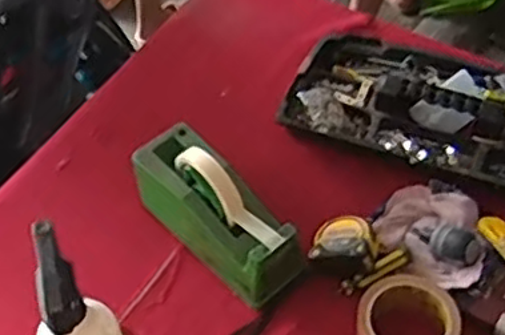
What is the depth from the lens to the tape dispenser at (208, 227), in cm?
82.8
